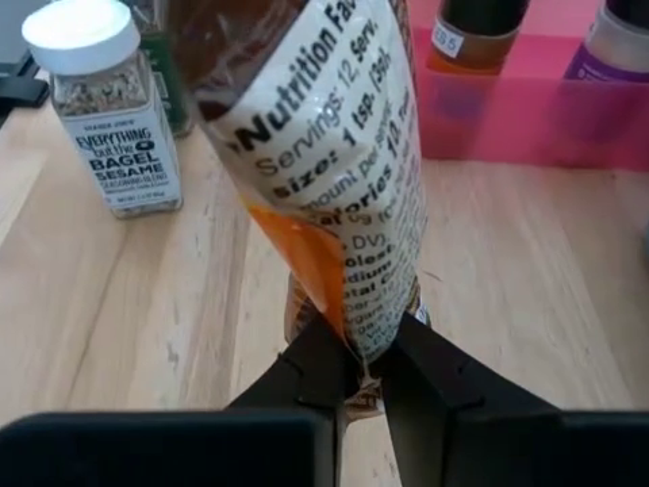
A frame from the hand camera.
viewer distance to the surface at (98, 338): 214 millimeters
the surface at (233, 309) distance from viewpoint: 226 millimeters
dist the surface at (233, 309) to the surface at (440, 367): 170 millimeters
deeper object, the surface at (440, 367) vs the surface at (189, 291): the surface at (189, 291)
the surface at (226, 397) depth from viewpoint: 200 millimeters
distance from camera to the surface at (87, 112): 199 millimeters
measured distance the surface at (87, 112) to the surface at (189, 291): 100 millimeters
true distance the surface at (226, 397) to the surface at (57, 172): 192 millimeters
